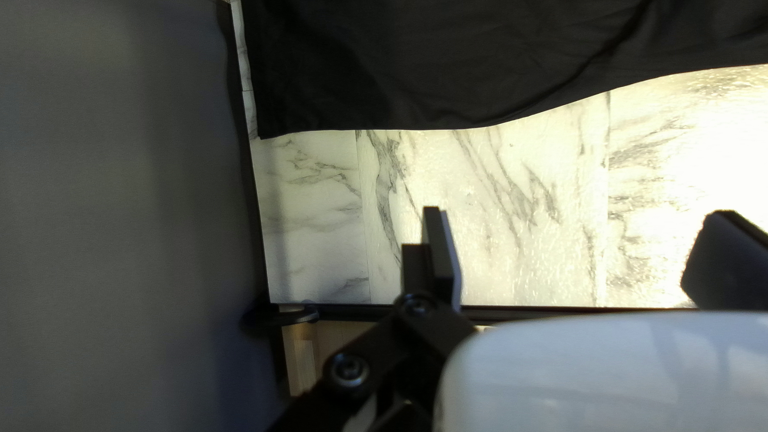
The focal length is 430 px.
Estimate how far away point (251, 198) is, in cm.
62.4
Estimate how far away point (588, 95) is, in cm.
49.3
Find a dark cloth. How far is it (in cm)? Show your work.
Position in the image: (372, 63)
Endpoints: (251, 69), (704, 69)
Span in the image = 704 − 251 = 453 px
True span ≈ 53.7 cm
Distance from the camera = focal length × true span / span in the image = 430 × 53.7 / 453 = 51.0 cm
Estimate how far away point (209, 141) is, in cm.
56.3
